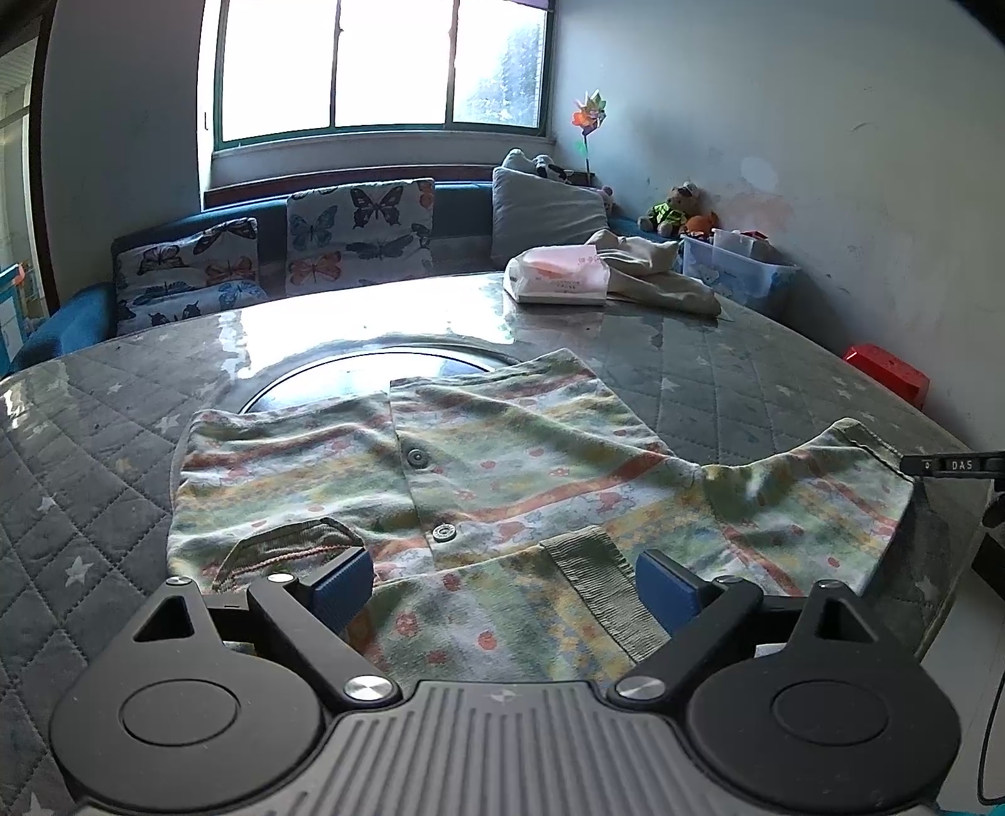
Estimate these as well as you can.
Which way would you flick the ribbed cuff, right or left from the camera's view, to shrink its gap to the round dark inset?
Left.
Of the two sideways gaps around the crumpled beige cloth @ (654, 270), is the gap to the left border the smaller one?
No.
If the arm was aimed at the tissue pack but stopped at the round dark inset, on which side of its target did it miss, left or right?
Left.
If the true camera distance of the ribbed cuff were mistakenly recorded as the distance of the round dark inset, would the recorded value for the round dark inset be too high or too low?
Too low.
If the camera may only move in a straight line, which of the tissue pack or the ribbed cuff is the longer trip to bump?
The tissue pack.
